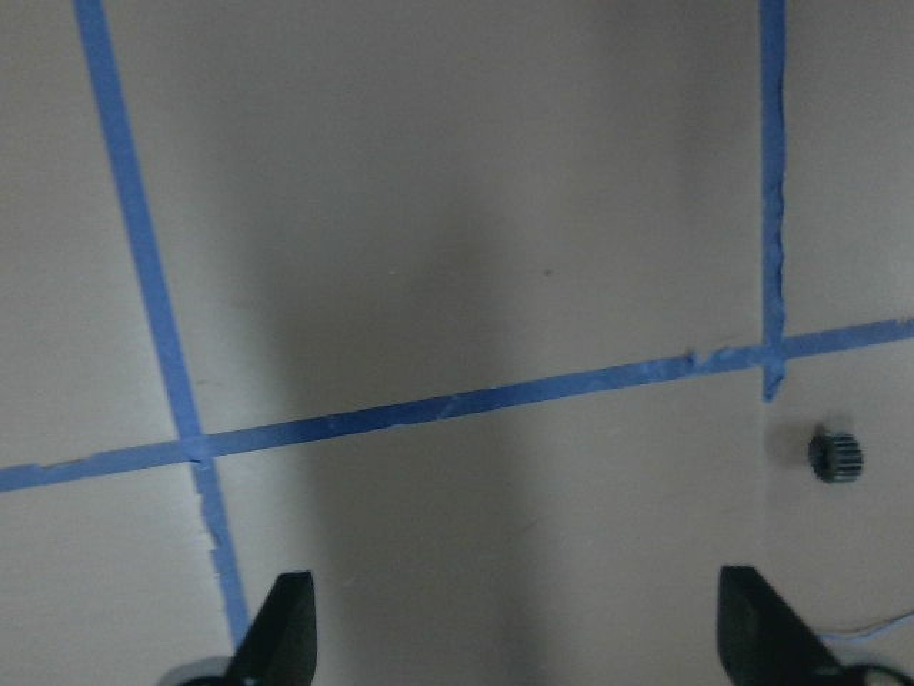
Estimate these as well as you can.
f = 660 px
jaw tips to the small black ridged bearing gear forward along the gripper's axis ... 12.2 centimeters.
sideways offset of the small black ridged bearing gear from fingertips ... Right 14.8 centimeters.
